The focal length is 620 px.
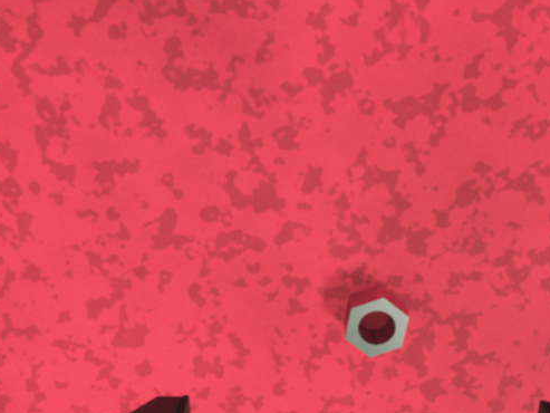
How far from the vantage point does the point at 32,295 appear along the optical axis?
17.9 centimetres

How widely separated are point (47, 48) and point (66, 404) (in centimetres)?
10.5

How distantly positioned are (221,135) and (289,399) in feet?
0.269

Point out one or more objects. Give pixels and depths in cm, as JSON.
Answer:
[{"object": "nut", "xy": [380, 335], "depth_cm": 17.4}]

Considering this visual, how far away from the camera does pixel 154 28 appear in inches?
6.11

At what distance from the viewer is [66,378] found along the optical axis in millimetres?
187

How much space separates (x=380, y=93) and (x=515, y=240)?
0.185 ft

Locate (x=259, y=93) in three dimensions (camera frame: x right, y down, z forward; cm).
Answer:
(-0.4, -2.9, 15.9)

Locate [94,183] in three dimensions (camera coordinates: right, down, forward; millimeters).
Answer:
(-49, -6, 168)

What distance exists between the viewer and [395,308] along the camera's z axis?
166mm

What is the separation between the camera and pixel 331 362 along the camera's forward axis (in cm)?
18.2

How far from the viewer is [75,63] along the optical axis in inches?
6.25

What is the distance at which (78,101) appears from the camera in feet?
0.531

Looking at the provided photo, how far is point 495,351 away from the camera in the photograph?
7.03 inches
